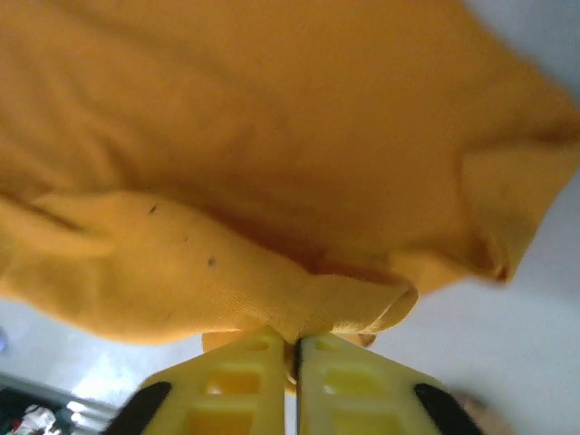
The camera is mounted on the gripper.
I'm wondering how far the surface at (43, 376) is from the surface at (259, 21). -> 41.4 cm
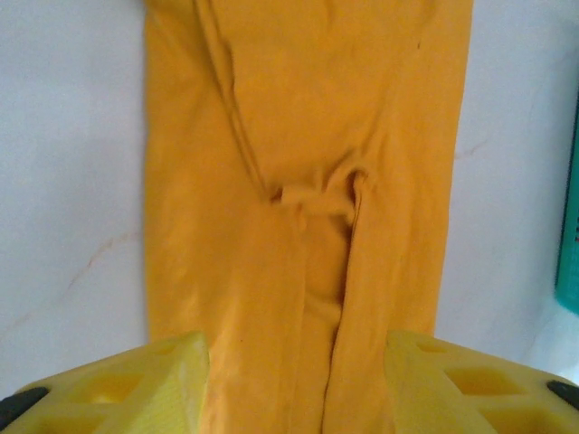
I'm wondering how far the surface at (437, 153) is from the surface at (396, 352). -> 21.9 cm
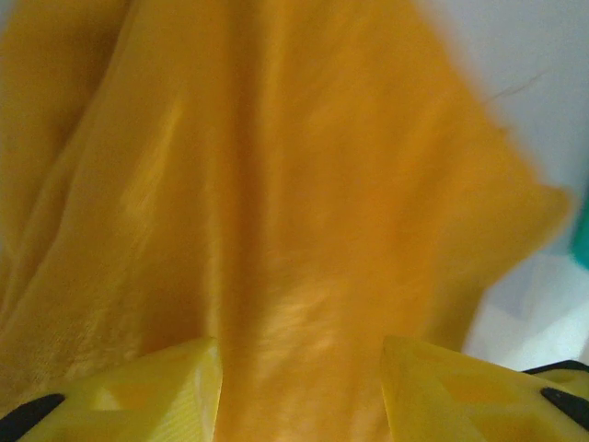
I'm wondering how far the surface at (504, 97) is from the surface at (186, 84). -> 18.3 cm
